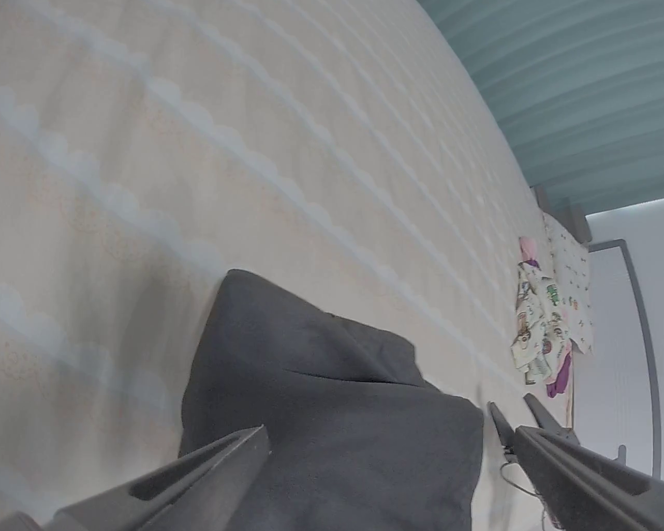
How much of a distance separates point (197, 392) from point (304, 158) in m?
0.183

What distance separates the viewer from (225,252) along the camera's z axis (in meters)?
0.162

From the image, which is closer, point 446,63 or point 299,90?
point 299,90

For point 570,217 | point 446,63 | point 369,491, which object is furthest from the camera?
point 570,217

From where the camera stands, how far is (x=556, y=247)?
1.037 m

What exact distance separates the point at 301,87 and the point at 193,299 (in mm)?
211

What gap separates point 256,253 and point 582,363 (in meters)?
1.558

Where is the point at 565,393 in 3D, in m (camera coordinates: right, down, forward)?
(1.033, 0.558, 0.823)

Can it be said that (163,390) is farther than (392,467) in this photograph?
No

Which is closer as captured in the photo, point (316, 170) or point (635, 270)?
point (316, 170)

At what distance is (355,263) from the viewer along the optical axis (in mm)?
225

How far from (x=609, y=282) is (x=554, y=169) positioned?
76.7cm

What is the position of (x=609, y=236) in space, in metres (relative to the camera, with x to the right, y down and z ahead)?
(1.694, -0.255, 1.124)

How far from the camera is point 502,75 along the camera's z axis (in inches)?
40.79

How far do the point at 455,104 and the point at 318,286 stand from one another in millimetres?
631

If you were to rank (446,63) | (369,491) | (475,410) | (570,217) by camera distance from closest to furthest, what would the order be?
(369,491), (475,410), (446,63), (570,217)

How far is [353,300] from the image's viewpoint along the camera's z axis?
0.214m

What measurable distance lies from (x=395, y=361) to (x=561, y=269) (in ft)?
4.116

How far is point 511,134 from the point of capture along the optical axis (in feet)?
4.104

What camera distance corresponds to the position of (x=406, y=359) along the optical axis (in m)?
0.214

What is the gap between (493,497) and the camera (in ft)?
0.920

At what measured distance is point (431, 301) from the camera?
0.929ft

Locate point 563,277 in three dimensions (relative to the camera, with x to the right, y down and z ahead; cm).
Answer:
(102.8, 2.6, 92.9)
